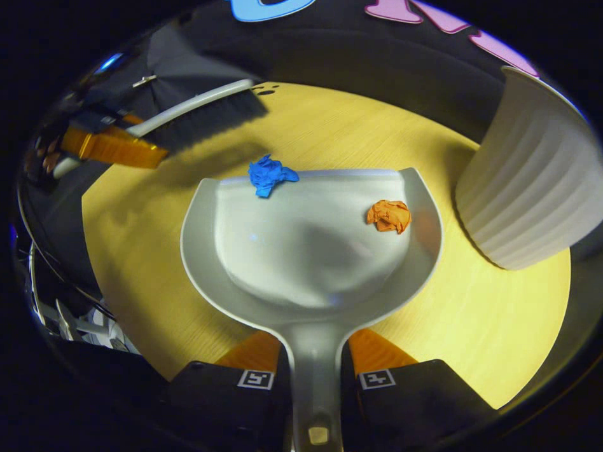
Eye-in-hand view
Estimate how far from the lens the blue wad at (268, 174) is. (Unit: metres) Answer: Approx. 0.175 metres.
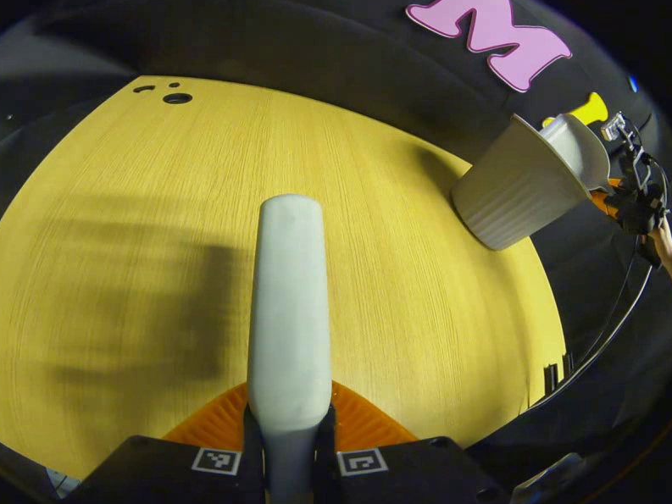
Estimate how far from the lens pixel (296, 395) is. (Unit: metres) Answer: Approx. 0.094 metres.
